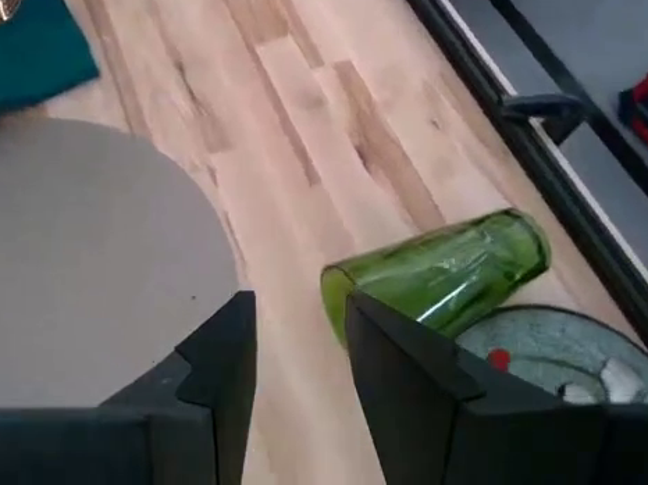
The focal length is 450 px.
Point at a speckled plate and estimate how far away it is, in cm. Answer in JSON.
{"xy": [561, 345], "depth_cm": 35.1}
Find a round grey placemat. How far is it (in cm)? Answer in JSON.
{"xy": [25, 261], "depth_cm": 38.8}
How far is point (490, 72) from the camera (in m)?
0.453
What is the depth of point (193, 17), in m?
0.495
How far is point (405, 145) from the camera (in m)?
0.437
